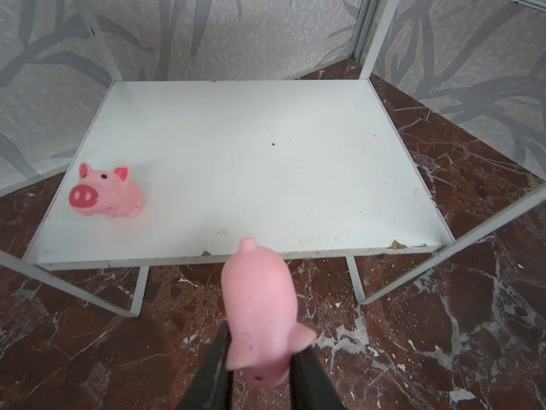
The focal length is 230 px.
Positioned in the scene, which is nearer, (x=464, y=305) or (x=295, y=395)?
(x=295, y=395)

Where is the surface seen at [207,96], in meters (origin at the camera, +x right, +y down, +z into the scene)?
(-0.070, -0.108, 0.241)

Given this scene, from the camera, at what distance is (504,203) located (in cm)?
40.4

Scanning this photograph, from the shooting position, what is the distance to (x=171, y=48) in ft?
1.318

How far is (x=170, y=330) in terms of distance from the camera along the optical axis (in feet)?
0.884

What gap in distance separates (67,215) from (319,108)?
0.771ft

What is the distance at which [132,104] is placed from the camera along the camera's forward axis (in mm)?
227

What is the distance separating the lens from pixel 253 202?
0.174m

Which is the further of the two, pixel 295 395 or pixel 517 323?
pixel 517 323

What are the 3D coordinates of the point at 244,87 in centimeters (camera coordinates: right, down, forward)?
(-3.2, -12.2, 25.3)

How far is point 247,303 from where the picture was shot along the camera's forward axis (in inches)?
3.28

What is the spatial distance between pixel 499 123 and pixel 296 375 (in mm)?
680

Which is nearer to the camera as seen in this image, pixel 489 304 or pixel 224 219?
pixel 224 219

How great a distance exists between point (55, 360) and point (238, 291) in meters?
0.310

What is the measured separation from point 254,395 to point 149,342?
13.1cm

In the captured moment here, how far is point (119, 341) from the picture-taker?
0.851 ft

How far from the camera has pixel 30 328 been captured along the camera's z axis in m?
0.259

